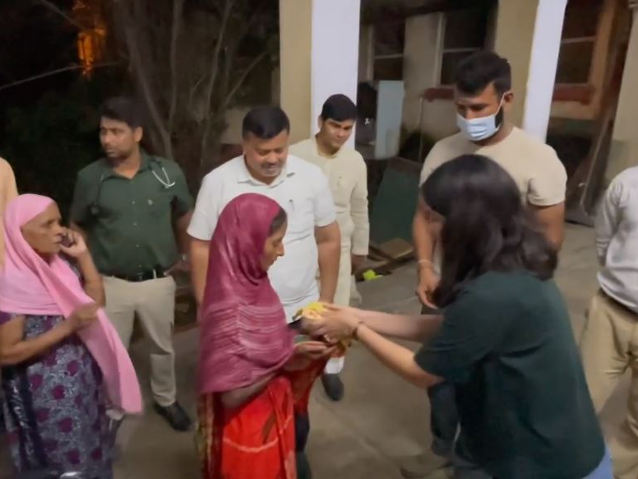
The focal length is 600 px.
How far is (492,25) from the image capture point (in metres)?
6.93

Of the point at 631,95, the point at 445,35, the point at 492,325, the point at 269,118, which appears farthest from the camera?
the point at 445,35

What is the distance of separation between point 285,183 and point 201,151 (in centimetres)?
463

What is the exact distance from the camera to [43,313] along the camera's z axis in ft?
6.46

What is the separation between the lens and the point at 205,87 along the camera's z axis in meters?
6.75

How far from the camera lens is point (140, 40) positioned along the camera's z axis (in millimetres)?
6315

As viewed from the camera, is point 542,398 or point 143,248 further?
point 143,248

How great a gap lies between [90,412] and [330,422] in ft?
4.73

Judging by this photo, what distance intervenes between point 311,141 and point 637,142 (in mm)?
4259

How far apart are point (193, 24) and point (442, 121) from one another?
335 centimetres

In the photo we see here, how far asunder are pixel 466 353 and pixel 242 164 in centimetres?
139

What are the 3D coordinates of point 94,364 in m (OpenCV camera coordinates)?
(-0.82, 0.45, 2.16)

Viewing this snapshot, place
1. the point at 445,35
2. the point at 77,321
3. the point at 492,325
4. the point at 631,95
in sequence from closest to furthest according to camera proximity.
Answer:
the point at 492,325 < the point at 77,321 < the point at 631,95 < the point at 445,35

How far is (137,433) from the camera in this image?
3041 mm

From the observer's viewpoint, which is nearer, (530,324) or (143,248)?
(530,324)

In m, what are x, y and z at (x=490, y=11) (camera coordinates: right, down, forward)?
(1.99, -2.64, 6.97)

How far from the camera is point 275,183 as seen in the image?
2.51 meters

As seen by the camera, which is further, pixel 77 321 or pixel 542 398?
pixel 77 321

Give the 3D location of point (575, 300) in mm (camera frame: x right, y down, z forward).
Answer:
(2039, 488, 4804)

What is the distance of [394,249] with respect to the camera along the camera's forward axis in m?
6.26

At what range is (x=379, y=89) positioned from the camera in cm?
766

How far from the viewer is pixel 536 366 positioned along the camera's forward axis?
1.51m

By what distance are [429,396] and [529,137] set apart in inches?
48.2
